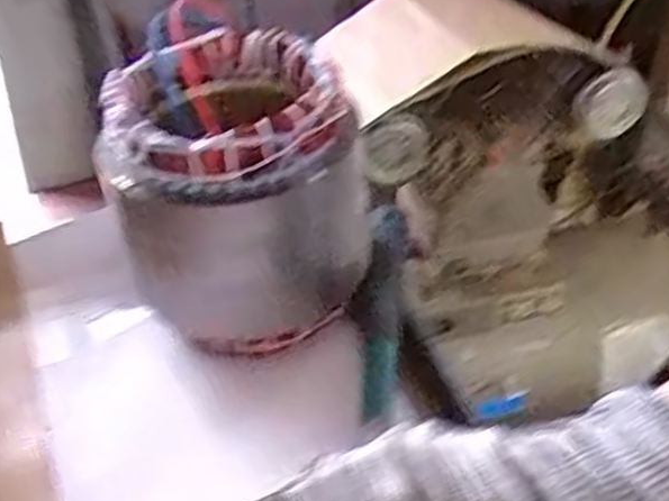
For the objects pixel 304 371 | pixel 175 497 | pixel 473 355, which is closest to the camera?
pixel 175 497

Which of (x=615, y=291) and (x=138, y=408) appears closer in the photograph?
(x=138, y=408)

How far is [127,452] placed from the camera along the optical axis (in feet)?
1.538

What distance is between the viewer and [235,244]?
0.472 metres

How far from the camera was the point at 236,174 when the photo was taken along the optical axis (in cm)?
44.6

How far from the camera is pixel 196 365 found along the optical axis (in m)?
0.515

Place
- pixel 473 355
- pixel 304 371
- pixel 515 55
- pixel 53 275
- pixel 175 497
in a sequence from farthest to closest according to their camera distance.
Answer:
pixel 473 355 > pixel 515 55 > pixel 53 275 > pixel 304 371 > pixel 175 497

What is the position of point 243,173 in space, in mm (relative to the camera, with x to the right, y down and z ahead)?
(-48, -41, 446)

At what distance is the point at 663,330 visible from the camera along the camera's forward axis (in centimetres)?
119.5

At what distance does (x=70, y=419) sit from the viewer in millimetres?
493

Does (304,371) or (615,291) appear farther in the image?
(615,291)

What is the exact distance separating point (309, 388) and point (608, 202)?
1.012m

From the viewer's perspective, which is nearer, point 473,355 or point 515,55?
point 515,55

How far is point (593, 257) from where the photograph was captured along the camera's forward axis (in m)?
1.180

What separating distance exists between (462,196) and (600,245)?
0.246m

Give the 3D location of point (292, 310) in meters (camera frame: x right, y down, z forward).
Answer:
(-0.025, 0.037, 0.518)

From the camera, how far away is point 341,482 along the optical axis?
20.5 centimetres

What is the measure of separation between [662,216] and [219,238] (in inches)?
34.18

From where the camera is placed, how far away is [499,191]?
43.05 inches

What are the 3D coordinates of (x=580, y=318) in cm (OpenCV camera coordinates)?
(34.1, 9.4, 118.3)

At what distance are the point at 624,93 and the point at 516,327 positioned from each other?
0.342m

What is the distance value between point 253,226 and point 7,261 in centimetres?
21.5

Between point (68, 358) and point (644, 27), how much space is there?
1.230 metres
